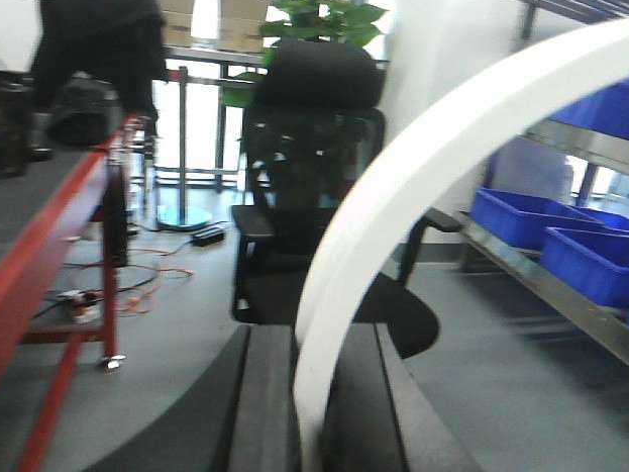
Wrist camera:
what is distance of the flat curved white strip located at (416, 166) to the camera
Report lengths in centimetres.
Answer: 8.3 centimetres
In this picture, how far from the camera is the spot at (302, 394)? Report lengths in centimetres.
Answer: 8.9 centimetres
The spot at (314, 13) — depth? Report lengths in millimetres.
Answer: 2501 millimetres
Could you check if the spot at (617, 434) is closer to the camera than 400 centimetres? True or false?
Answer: true
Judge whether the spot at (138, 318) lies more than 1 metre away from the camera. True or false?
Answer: true
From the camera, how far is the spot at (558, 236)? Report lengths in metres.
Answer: 1.863 metres
